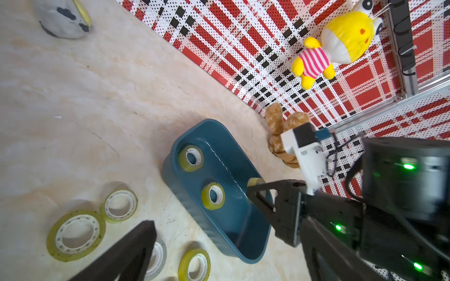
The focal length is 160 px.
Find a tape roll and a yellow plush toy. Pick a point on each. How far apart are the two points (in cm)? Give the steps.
Tape roll: at (77, 232), depth ≈ 18.3 cm
Yellow plush toy: at (347, 35), depth ≈ 36.9 cm
Offset across the image ≈ 56.3 cm
Depth offset = 36.9 - 18.3 = 18.6 cm
Distance = √(offset across the image² + depth offset²) = √(56.3² + 18.6²) = 59.3 cm
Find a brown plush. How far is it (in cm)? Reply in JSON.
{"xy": [297, 118], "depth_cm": 48.1}
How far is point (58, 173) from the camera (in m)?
0.192
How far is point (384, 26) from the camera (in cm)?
43.7
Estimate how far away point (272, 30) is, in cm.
46.4
